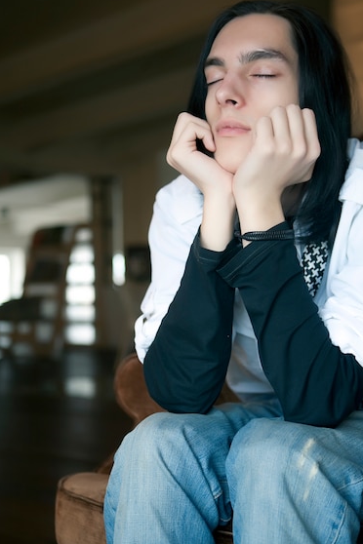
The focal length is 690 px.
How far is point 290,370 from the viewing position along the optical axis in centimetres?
102

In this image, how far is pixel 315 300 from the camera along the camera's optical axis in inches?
50.9

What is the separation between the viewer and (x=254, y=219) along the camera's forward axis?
109 cm

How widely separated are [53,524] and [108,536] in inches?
48.7

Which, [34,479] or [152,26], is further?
[152,26]

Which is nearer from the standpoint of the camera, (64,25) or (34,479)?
(34,479)

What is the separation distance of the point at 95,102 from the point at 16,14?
310cm

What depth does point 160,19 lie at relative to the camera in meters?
6.37

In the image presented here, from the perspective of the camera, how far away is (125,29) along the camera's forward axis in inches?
262

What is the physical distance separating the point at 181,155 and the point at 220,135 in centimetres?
8

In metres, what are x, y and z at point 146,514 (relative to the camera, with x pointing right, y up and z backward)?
(-0.05, -0.35, -1.00)

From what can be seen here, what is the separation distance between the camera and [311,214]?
1.25m

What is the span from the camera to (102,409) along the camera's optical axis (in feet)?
14.1

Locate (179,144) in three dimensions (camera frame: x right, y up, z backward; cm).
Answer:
(0, 23, -127)

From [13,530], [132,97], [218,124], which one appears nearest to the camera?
[218,124]

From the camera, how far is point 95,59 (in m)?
7.06

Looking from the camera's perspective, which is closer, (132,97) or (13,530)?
(13,530)

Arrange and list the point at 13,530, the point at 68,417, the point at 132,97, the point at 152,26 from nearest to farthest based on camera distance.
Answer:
the point at 13,530
the point at 68,417
the point at 152,26
the point at 132,97

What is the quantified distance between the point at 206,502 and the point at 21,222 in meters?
16.5

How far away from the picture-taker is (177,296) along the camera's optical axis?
1.18 m

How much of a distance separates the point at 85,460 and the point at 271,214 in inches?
86.4

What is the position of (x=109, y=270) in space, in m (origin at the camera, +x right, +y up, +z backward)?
(-1.14, 0.02, -11.02)

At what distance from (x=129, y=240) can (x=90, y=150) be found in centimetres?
166
